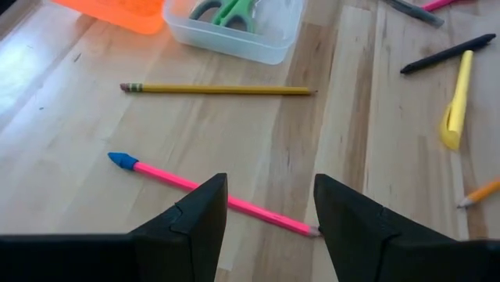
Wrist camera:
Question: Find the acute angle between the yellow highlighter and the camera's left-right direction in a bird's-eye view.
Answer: 62 deg.

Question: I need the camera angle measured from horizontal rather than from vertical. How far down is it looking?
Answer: 63 deg.

